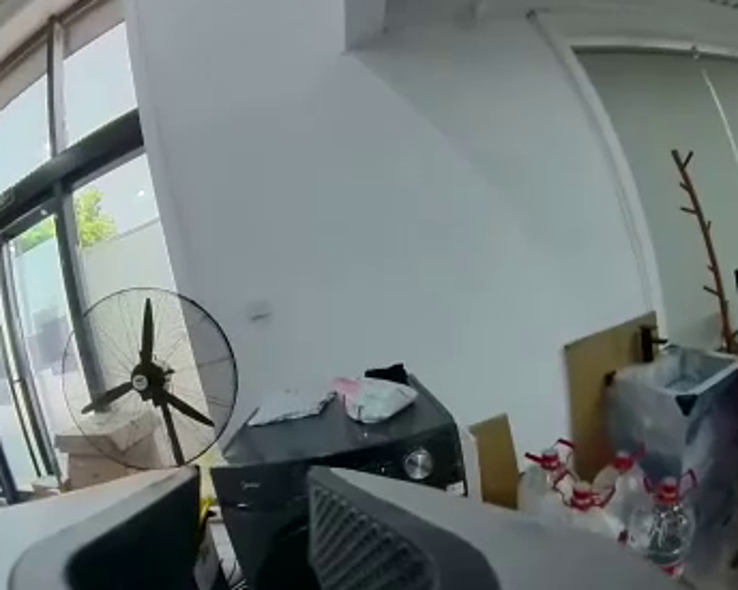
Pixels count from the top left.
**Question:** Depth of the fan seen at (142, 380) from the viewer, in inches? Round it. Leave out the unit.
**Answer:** 43

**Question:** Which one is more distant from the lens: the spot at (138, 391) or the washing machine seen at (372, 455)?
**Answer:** spot at (138, 391)

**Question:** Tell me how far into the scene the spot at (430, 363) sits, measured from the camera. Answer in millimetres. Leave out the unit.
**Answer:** 1621

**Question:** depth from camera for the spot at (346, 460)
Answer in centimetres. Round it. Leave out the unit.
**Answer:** 70

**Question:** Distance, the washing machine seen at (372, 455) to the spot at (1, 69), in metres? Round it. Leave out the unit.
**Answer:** 4.99

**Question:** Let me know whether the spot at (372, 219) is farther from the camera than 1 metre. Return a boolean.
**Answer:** true

